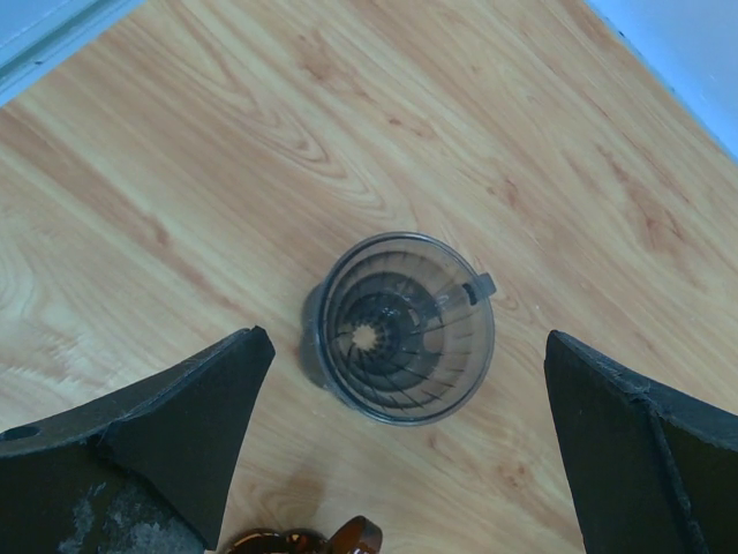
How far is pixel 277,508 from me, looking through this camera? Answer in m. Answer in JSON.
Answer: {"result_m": 0.308}
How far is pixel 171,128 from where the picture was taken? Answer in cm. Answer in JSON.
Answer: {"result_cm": 33.4}
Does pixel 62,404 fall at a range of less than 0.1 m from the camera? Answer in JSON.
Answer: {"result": false}
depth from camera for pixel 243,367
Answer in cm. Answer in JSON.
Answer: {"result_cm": 13.5}
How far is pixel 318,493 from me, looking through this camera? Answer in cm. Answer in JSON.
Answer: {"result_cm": 31.7}
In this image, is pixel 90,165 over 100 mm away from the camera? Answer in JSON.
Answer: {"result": true}
